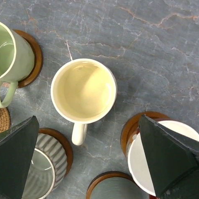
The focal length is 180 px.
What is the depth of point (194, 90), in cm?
33.2
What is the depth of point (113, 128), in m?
0.342
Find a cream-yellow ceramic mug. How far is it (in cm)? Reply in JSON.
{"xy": [83, 89], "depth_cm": 32.8}
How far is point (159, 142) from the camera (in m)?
0.107
